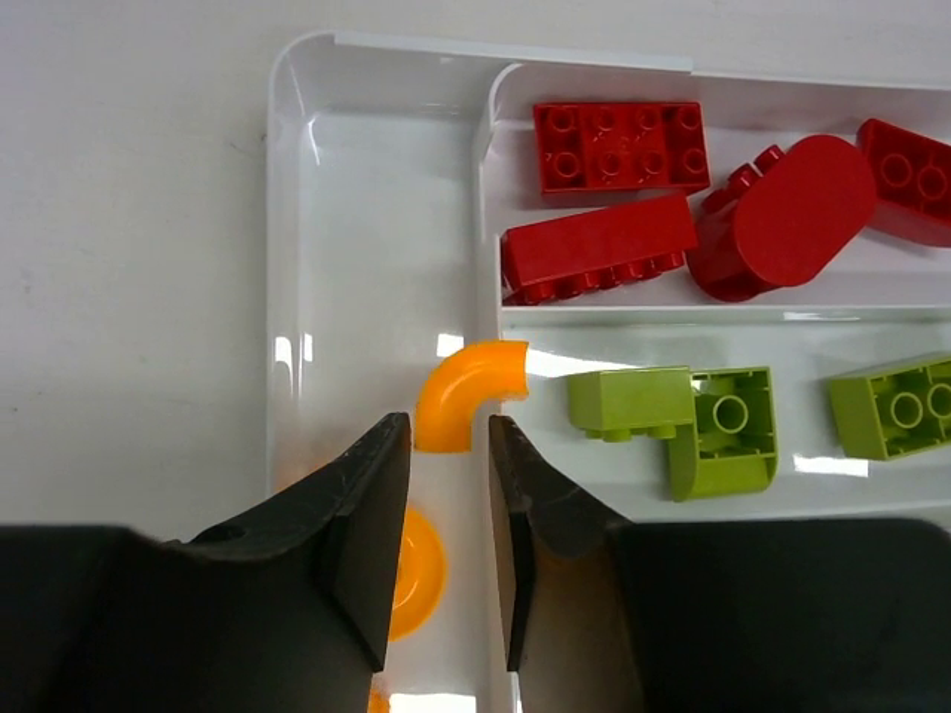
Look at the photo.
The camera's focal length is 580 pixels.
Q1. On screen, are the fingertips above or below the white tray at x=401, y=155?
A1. below

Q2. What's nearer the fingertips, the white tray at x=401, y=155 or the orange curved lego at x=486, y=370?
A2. the orange curved lego

